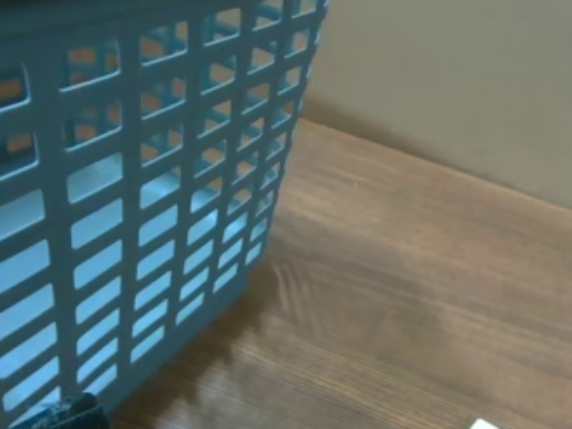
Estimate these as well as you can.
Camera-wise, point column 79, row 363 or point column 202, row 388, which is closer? point column 79, row 363
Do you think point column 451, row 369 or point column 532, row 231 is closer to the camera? point column 451, row 369
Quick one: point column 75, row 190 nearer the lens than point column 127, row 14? no
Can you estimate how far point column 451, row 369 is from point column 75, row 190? 0.295m
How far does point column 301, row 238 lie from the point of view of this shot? 0.526m
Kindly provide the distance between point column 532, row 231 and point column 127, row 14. 0.496m
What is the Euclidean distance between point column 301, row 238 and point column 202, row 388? 0.181m
